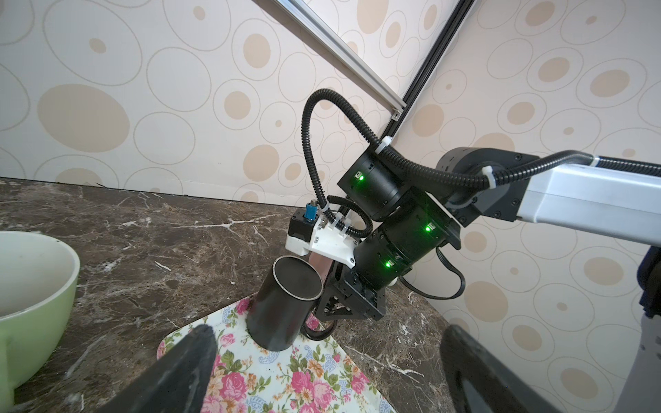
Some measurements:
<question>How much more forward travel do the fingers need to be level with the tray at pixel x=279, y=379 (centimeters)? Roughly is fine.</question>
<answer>approximately 11 cm</answer>
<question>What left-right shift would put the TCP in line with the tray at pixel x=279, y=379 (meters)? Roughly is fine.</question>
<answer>left by 0.06 m</answer>
